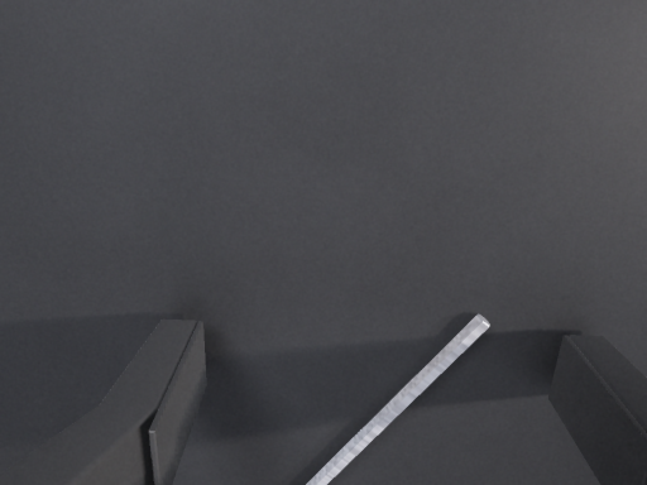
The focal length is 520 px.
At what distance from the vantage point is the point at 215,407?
0.402 feet

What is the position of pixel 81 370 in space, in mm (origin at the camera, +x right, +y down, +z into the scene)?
(-56, 29, 120)

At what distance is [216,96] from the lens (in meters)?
0.097

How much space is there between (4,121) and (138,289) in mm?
41

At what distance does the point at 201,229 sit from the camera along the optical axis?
4.19 inches

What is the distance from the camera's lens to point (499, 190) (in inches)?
4.03

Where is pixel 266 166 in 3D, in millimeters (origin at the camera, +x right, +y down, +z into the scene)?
(-11, -15, 101)

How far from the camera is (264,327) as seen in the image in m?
0.115

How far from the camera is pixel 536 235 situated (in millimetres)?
106

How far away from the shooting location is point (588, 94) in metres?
0.095

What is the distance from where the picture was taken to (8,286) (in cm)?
11.2

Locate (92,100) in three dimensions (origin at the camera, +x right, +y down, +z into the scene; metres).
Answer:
(-0.043, -0.027, 0.097)

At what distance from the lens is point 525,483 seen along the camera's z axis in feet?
0.424
